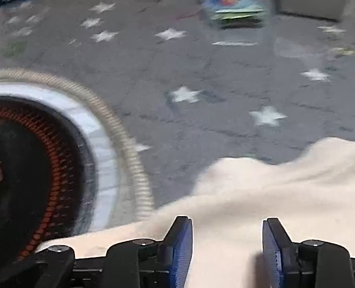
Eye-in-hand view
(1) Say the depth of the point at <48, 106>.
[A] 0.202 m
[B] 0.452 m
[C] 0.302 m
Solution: C
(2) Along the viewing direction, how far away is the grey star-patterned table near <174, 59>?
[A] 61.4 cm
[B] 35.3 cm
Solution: B
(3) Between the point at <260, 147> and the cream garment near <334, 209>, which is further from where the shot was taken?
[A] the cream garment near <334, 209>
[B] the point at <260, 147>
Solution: B
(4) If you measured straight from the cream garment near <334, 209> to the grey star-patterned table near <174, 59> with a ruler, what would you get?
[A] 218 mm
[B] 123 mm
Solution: A
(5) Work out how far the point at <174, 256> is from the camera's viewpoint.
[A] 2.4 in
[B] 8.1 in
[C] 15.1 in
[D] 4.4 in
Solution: D
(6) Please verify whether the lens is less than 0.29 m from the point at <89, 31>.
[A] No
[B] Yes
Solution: A
